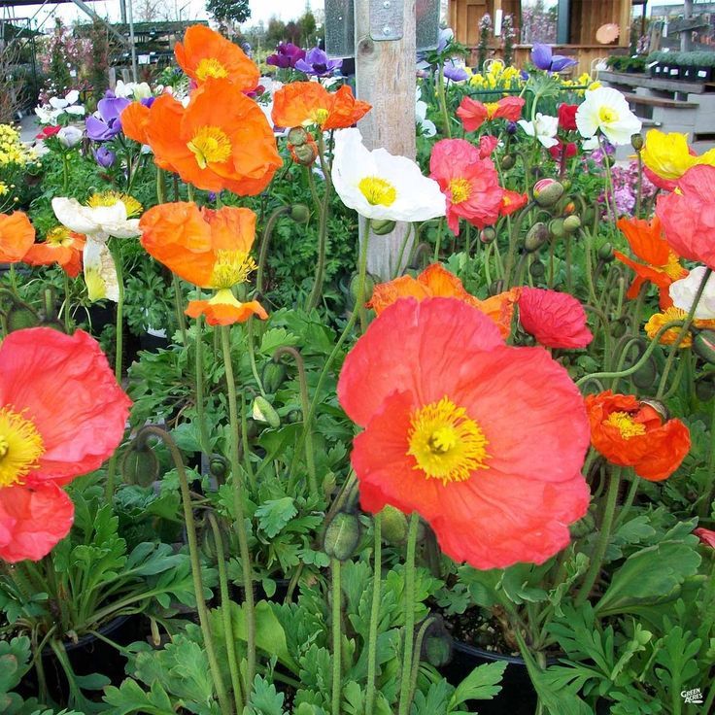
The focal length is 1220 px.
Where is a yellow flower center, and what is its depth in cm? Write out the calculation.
Location: (446, 442)
Edge pixels: (420, 408), (470, 476)
Span in the image = √((470 − 420)² + (476 − 408)²) = 84 px
Actual span ≈ 3.0 cm
Depth = focal length × actual span / span in the image = 1220 × 3.0 / 84 = 43.6 cm
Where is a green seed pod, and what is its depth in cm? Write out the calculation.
Location: (342, 535)
Edge pixels: (335, 558), (349, 513)
Span in the image = √((349 − 335)² + (558 − 513)²) = 47 px
Actual span ≈ 1.8 cm
Depth = focal length × actual span / span in the image = 1220 × 1.8 / 47 = 46.7 cm
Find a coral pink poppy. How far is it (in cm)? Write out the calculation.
Location: (466, 432)
Edge pixels: (373, 322), (561, 547)
Span in the image = √((561 − 373)² + (547 − 322)²) = 293 px
Actual span ≈ 10.3 cm
Depth = focal length × actual span / span in the image = 1220 × 10.3 / 293 = 42.9 cm
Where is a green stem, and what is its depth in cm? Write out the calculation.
Location: (238, 509)
Edge pixels: (226, 325), (250, 696)
Span in the image = √((250 − 226)² + (696 − 325)²) = 372 px
Actual span ≈ 16.8 cm
Depth = focal length × actual span / span in the image = 1220 × 16.8 / 372 = 55.1 cm
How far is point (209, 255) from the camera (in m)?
0.532
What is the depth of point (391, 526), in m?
0.489
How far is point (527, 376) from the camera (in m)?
0.435
